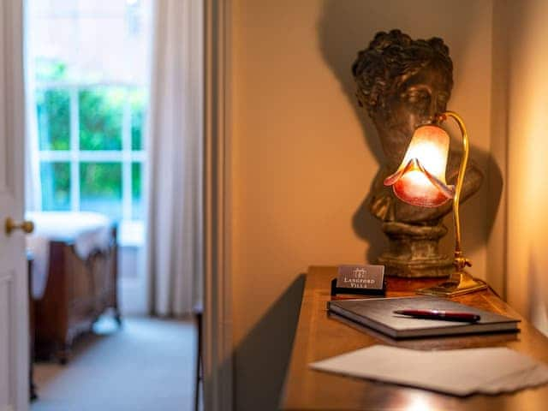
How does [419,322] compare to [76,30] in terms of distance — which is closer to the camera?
[419,322]

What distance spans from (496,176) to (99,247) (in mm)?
3186

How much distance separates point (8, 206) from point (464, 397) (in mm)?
1966

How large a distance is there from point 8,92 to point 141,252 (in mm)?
3129

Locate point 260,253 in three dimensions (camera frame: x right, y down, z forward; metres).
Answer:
(-0.04, 0.14, 2.24)

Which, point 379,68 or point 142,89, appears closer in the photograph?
point 379,68

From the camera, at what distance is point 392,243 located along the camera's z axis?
1.99 metres

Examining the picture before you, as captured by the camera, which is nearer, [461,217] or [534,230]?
[534,230]

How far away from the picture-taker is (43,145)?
590 cm

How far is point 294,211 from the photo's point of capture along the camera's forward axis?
222cm

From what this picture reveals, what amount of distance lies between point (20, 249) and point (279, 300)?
987 millimetres

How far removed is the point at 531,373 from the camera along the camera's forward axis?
1.04m

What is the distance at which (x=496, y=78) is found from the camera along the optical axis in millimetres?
2074

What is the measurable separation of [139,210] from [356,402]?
508cm

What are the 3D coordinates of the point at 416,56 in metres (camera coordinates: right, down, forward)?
(0.36, -0.37, 1.88)

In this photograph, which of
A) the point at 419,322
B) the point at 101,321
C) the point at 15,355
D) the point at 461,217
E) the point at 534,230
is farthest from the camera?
the point at 101,321

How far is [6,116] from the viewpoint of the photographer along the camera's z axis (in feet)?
8.43

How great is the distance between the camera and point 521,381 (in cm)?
101

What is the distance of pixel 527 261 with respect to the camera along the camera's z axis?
173 cm

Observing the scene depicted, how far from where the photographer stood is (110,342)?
467cm

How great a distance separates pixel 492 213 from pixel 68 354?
2862mm

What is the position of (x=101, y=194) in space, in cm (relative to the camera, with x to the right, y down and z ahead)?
(-135, -8, 587)

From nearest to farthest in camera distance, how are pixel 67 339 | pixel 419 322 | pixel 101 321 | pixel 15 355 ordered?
1. pixel 419 322
2. pixel 15 355
3. pixel 67 339
4. pixel 101 321
